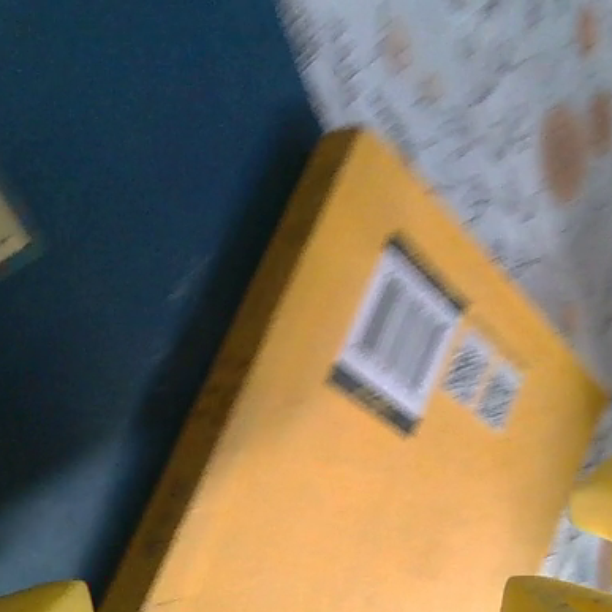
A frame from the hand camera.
Operator: The navy book @ (92,364): which way does the orange-yellow book @ (361,522) have to move to get there, right or left?
Robot: left
Operator: To place the orange-yellow book @ (361,522) at the navy book @ (92,364), would a person move it down or up in the picture?
Robot: up
Operator: Would a 100 millimetres advance of the gripper push its fingertips past the spot where they're even with the orange-yellow book @ (361,522)?
Robot: yes
Operator: Picture the gripper moving 20 millimetres forward the way it points: would its fingertips end up past the navy book @ (92,364)?
Robot: no
